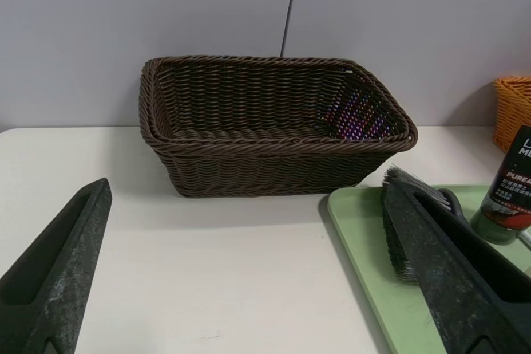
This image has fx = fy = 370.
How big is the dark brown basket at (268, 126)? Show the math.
Actual size ≈ 29.5 cm
Opposite edges: (140, 126), (414, 126)
Apparent size = 414 − 140 = 274 px
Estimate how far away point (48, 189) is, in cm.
44.1
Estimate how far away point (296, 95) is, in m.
0.53
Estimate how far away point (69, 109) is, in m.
0.52
